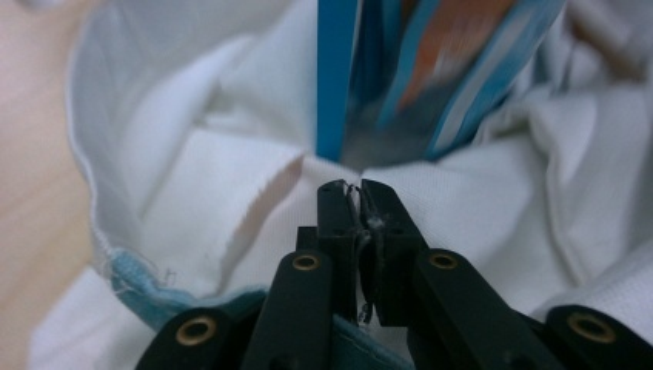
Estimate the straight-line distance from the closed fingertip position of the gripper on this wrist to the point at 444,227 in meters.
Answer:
0.04

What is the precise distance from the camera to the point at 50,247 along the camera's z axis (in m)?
0.14

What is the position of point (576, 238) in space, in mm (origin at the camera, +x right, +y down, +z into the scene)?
(95, 20, 124)

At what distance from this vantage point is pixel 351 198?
0.339 feet

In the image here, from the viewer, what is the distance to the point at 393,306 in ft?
0.26

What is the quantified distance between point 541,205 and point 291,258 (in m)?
0.12

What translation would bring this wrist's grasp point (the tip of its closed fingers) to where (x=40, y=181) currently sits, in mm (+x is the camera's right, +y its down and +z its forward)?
(-141, -8, 39)

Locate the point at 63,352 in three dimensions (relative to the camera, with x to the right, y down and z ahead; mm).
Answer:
(-75, 48, 95)

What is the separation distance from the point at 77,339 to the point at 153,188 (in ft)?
0.21

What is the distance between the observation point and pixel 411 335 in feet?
0.25

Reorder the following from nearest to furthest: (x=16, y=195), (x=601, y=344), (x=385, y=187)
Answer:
1. (x=601, y=344)
2. (x=385, y=187)
3. (x=16, y=195)

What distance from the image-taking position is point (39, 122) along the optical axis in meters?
0.17

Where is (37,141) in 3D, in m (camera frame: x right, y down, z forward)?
(-0.143, -0.021, 0.164)

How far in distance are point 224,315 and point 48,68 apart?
21.4 centimetres

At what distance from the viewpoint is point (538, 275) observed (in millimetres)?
118

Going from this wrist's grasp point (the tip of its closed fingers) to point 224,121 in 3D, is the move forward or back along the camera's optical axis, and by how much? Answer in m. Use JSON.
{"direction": "forward", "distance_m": 0.057}

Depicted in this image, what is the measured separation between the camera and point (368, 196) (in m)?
0.10

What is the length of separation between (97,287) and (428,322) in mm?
105

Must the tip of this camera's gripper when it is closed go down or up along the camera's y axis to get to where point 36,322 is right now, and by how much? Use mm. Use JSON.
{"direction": "down", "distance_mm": 44}

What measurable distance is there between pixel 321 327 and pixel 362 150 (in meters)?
0.12

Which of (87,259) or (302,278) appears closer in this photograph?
(302,278)

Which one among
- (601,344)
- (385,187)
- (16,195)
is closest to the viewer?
(601,344)

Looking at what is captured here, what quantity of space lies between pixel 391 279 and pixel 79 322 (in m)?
0.10

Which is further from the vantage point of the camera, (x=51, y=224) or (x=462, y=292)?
(x=51, y=224)

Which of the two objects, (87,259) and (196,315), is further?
(87,259)

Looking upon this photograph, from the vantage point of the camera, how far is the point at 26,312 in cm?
12.4

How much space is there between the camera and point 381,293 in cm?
7.9
